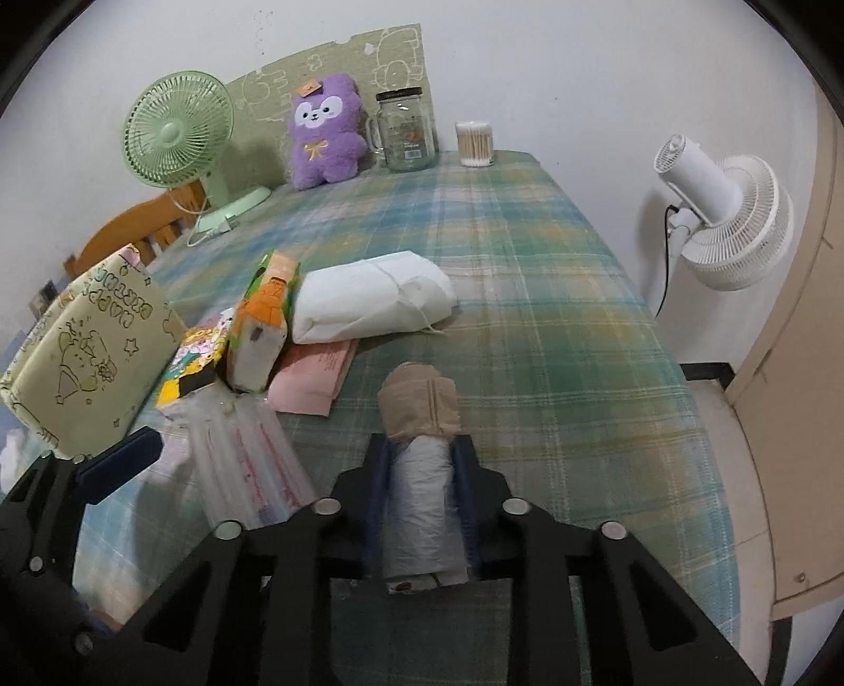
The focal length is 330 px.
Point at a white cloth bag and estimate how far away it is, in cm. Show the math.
Pixel: (400, 291)
Edges: (294, 306), (451, 285)
Apparent size = sqrt((451 - 294)^2 + (306 - 285)^2) = 158 px
True size ≈ 8.4 cm
Distance = focal length * true size / apparent size = 330 * 8.4 / 158 = 17.5 cm
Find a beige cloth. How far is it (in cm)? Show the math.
Pixel: (417, 401)
Edges: (378, 403), (456, 398)
Apparent size = sqrt((456 - 378)^2 + (403 - 398)^2) = 78 px
True size ≈ 3.2 cm
Distance = focal length * true size / apparent size = 330 * 3.2 / 78 = 13.5 cm
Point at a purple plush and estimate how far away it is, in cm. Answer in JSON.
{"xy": [329, 146], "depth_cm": 43.0}
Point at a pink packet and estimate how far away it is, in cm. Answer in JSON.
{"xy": [309, 379], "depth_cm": 16.1}
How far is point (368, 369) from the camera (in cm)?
17.0
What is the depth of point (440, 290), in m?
0.17
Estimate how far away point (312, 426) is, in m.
0.15
